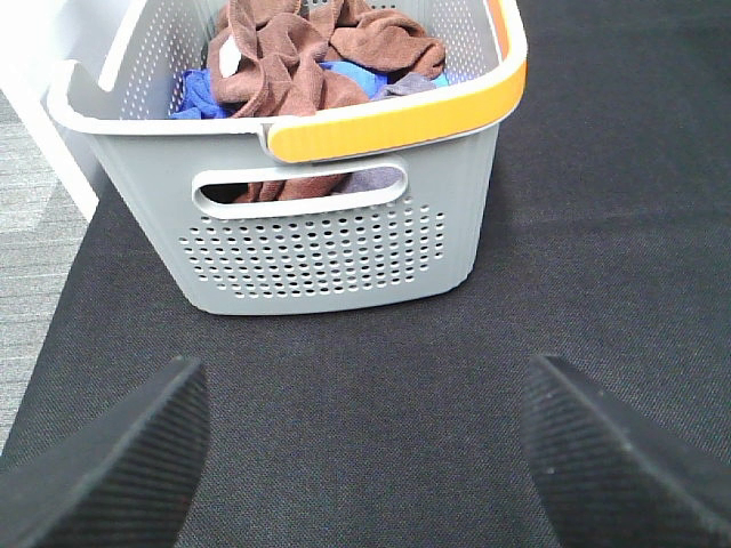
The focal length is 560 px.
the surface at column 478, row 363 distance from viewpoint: 390mm
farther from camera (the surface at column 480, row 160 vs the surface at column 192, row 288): the surface at column 192, row 288
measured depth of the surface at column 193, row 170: 306mm
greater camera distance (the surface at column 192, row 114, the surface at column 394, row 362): the surface at column 192, row 114
